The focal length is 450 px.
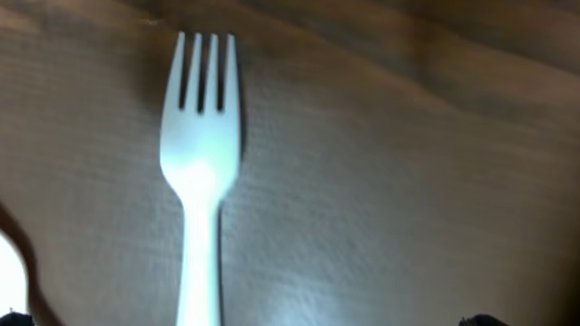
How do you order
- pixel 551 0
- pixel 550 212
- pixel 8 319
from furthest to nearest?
pixel 550 212, pixel 551 0, pixel 8 319

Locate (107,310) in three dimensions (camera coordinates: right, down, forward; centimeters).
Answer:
(-7.4, 6.0, 17.2)

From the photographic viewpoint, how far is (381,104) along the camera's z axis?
0.149 meters

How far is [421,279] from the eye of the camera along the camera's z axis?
169 mm

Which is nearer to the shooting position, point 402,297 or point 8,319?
point 8,319

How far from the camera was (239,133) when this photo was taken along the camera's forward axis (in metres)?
0.144

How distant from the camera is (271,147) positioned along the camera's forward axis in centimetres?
15.3

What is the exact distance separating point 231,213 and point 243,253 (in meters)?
0.017

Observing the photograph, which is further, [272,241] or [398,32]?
[272,241]

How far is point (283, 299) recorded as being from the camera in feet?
0.563

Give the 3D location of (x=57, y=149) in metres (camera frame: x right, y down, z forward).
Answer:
(-0.083, -0.005, 0.152)

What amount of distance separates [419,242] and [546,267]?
4.6cm

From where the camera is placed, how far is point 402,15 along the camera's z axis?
0.464 feet

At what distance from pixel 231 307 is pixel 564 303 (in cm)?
12.3

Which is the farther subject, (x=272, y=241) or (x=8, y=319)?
(x=272, y=241)

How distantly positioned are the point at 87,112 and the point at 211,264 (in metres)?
0.070

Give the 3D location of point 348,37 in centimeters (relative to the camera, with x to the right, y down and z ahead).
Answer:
(1.8, -3.8, 14.3)

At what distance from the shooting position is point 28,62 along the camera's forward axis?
5.62 inches

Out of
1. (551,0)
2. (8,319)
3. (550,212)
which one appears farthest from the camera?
(550,212)

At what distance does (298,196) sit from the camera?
0.521 ft

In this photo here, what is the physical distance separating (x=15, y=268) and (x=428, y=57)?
16.4 cm

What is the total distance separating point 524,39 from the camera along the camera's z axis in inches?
5.68

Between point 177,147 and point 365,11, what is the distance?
0.071 meters
